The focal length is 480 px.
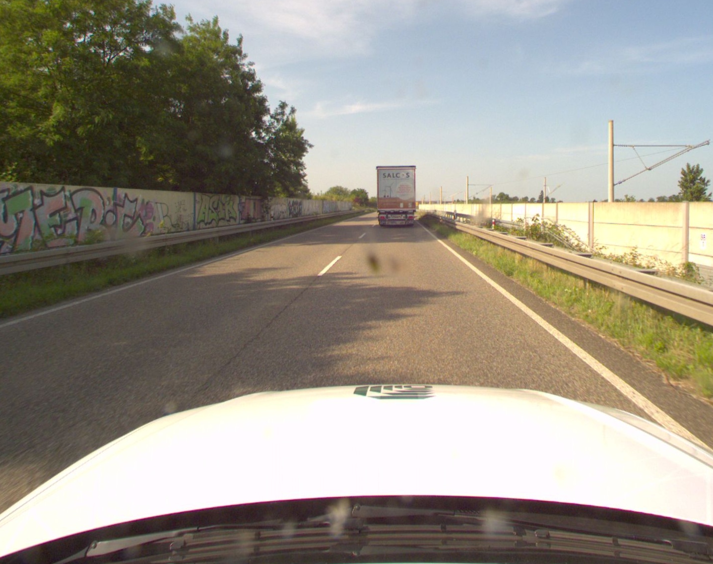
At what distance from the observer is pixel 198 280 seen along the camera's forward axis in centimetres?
1029

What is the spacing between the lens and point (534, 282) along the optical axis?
27.7ft

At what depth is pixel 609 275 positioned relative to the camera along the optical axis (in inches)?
246

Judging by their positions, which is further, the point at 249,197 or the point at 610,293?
the point at 249,197

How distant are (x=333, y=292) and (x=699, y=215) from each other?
16.4m

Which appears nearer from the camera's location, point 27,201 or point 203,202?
point 27,201

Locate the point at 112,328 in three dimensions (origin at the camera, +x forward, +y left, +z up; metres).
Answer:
(6.41, 3.03, -0.54)

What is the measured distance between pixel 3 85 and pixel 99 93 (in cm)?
298

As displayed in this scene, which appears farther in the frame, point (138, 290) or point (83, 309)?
point (138, 290)

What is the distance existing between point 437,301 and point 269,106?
2659 centimetres

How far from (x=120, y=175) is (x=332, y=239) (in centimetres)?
882

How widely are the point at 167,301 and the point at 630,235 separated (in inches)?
794

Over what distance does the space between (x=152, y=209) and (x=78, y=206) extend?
157 inches

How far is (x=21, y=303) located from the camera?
777cm

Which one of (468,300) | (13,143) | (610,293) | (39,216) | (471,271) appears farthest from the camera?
(13,143)

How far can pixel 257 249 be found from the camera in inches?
670

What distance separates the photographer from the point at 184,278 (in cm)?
1062

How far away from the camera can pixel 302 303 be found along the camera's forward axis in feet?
25.2

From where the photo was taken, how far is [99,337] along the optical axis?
5.90 metres

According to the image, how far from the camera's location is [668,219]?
19.0 m

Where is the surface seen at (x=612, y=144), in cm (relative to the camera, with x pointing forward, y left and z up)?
(2467, -1405, 735)

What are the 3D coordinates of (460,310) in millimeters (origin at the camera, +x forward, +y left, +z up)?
(6943, -1509, -382)

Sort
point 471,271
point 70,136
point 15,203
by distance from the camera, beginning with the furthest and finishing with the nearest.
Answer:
point 70,136, point 15,203, point 471,271
